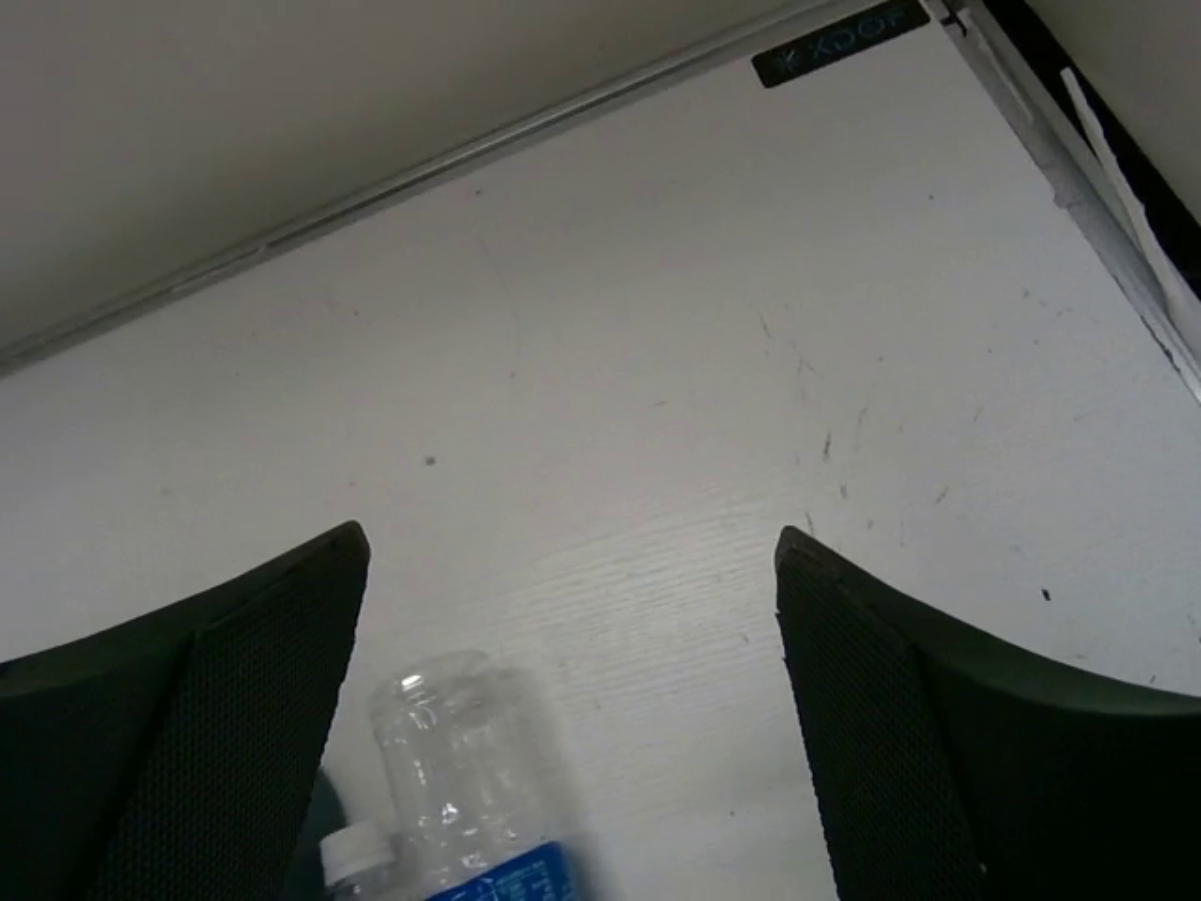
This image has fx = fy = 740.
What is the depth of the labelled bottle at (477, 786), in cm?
38.3
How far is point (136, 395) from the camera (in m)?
0.56
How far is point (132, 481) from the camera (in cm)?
52.3
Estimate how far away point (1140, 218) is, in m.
0.40
